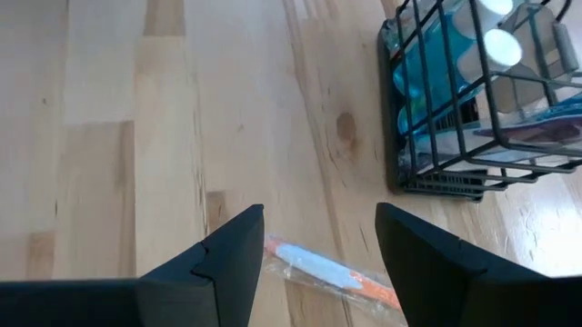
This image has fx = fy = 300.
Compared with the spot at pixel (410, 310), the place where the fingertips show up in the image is higher.
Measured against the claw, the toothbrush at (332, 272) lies right.
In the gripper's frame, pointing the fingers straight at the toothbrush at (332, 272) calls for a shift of 1 in right and 3 in down.
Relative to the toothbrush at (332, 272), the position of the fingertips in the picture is higher.
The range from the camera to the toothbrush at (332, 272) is 8 in.
